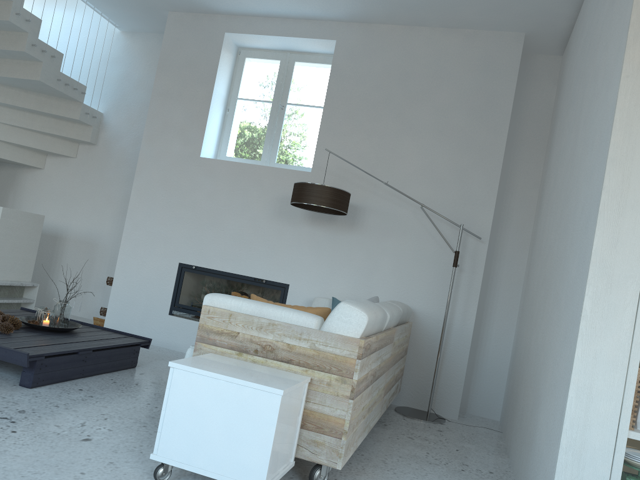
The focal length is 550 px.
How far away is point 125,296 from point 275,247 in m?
1.59

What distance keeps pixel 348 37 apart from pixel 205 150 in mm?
1705

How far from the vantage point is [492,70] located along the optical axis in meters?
4.64

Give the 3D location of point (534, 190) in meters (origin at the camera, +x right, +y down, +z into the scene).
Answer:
(1.87, -0.49, 4.83)

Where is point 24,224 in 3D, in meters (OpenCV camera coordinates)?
(-2.81, -0.21, 5.27)

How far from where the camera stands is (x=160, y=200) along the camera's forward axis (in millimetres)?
5335

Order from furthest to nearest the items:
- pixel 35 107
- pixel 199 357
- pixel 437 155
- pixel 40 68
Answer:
1. pixel 35 107
2. pixel 40 68
3. pixel 437 155
4. pixel 199 357

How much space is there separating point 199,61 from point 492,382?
13.2ft

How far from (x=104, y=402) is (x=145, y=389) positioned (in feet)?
1.48

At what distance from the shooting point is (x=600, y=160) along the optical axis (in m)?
2.30

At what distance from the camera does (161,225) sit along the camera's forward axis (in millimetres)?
5307

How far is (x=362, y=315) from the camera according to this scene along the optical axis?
2.49 metres

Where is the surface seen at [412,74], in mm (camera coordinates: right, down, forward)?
(806, -1496, 4811)

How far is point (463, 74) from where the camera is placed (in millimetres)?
4696

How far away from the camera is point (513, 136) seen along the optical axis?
492 centimetres

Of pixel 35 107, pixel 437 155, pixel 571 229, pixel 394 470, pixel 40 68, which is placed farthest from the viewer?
pixel 35 107

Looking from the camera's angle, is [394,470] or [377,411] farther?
[377,411]

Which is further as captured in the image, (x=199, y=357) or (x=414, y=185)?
(x=414, y=185)

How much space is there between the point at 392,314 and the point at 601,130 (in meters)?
1.51

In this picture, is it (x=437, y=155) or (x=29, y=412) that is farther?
(x=437, y=155)

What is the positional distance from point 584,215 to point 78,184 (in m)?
5.44

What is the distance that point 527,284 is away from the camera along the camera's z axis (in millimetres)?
4395

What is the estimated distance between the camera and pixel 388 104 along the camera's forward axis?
191 inches
